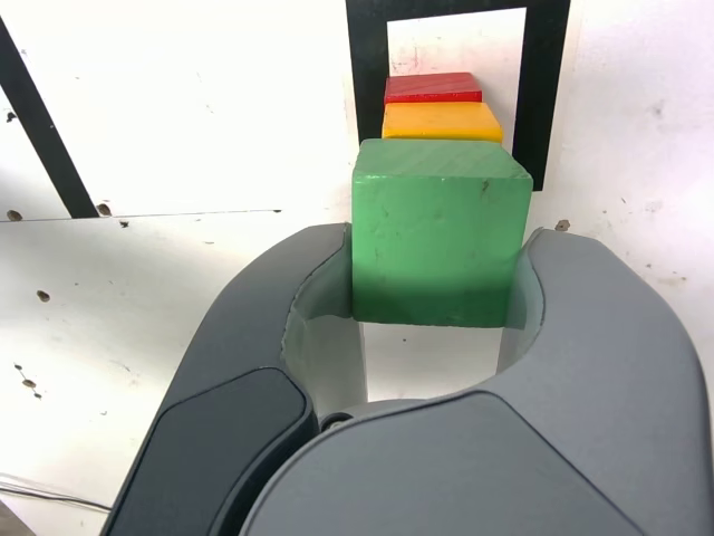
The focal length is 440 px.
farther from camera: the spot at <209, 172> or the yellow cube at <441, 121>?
The more distant is the spot at <209, 172>.

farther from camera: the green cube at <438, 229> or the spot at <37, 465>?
The more distant is the spot at <37, 465>.

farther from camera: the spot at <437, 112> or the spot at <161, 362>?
The more distant is the spot at <161, 362>.

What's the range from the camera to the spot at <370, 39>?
The camera is 20.2 cm from the spot at <370, 39>.

